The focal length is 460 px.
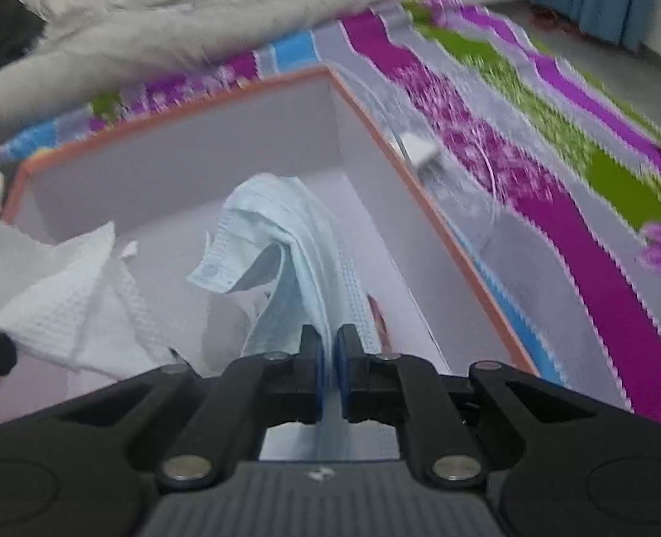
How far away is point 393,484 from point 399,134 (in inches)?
18.56

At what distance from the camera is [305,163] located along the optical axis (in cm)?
45.3

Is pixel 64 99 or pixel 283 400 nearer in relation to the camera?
pixel 283 400

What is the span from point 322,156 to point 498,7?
1.963 metres

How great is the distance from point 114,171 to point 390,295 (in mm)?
274

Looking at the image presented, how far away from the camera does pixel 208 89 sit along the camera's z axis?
1.843ft

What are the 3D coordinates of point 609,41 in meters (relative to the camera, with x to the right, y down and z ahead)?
(1.272, -0.987, 1.612)

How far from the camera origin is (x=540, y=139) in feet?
1.510

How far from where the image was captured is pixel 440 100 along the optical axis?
522 millimetres

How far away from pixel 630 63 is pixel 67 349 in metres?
2.247

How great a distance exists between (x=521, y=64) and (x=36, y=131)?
27.49 inches

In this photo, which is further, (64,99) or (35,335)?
(64,99)

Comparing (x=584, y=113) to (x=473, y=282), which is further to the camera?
(x=584, y=113)

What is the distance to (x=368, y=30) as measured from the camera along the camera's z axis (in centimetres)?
64.6

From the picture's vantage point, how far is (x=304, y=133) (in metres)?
0.426

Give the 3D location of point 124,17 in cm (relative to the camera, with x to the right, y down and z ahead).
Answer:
(-32.7, -39.0, 59.6)

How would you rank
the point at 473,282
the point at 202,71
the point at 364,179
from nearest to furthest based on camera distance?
the point at 473,282 → the point at 364,179 → the point at 202,71

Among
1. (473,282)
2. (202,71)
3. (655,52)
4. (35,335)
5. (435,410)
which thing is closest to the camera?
(435,410)

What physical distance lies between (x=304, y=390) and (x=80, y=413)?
0.150 feet

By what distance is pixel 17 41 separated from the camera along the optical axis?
0.667 metres

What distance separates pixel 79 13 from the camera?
0.697 meters

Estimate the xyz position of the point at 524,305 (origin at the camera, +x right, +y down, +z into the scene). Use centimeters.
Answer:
(15.4, 3.2, 34.6)

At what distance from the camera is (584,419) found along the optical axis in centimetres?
6.4
